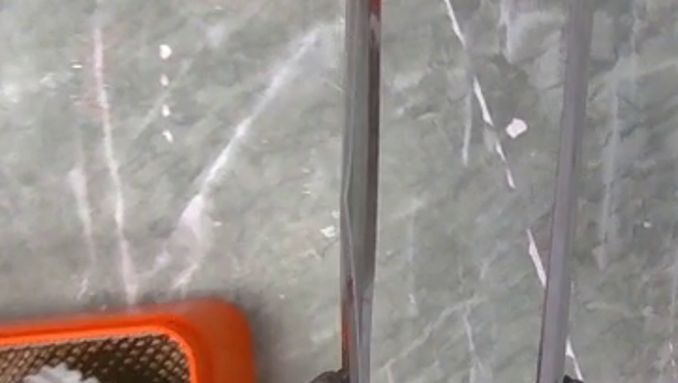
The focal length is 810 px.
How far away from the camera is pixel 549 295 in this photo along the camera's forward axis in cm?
29.2

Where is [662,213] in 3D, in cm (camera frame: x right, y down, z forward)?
(12.0, 0.7, 28.9)

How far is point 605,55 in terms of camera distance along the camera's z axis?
0.962ft

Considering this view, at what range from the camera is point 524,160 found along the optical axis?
0.970ft

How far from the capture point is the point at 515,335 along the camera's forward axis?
0.29 meters

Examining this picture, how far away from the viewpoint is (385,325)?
0.30 meters

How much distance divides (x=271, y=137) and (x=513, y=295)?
4.15 inches

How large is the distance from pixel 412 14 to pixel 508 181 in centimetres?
6.9

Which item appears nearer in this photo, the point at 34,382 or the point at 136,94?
the point at 34,382

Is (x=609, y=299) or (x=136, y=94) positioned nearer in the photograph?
(x=609, y=299)

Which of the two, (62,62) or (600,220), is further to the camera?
(62,62)

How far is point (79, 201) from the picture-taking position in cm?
31.5

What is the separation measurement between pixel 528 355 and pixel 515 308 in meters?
0.02

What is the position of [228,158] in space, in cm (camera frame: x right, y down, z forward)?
(-3.8, -1.1, 30.9)

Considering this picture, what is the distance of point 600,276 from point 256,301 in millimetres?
128

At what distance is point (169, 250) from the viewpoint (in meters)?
0.31

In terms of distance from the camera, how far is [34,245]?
31.6cm

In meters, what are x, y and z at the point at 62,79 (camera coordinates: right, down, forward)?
(-0.095, -0.038, 0.316)

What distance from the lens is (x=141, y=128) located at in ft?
1.02

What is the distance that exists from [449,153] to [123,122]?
0.385 ft

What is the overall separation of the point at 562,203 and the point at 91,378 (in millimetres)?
175
